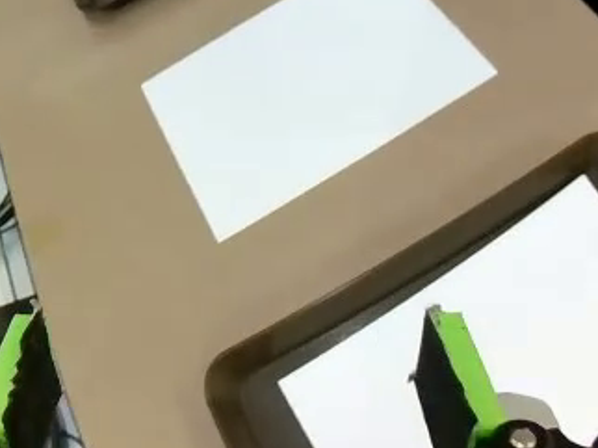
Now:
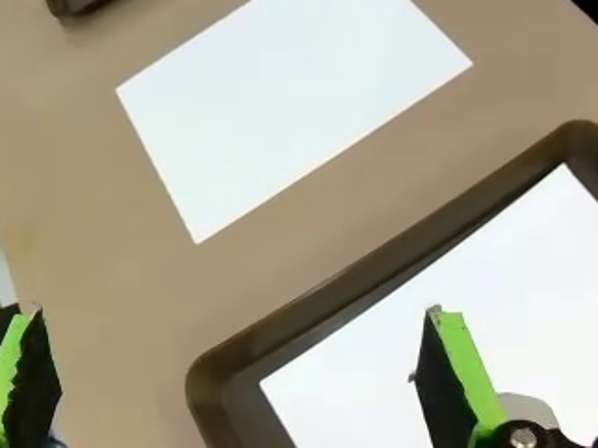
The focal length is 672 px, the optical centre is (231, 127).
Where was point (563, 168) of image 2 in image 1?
[583, 179]
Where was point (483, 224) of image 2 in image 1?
[504, 231]
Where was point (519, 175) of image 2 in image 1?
[540, 185]
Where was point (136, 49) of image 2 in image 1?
[162, 46]
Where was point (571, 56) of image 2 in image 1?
[593, 69]
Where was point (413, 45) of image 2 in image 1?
[438, 52]
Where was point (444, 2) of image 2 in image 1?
[470, 11]
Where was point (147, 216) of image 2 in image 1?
[170, 213]
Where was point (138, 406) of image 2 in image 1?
[156, 401]
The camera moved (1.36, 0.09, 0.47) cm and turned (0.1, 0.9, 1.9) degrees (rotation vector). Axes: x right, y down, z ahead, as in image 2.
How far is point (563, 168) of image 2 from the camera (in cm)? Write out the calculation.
Match in image 1: (583, 179)
Lens distortion: too large to triangulate
Estimated depth ≈ 49.8 cm
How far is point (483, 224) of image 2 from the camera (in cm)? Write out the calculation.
Match in image 1: (504, 231)
Lens distortion: too large to triangulate
Estimated depth ≈ 50.1 cm
